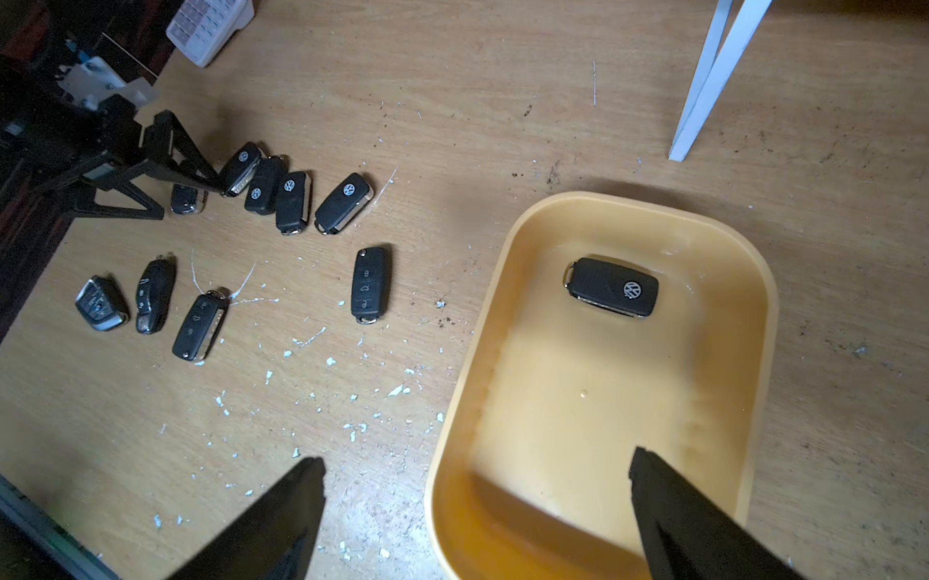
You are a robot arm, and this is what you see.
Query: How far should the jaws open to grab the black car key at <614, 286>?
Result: 3.6 cm
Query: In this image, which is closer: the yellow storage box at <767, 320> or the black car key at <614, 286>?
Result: the yellow storage box
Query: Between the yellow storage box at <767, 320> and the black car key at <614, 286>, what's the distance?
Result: 9.1 cm
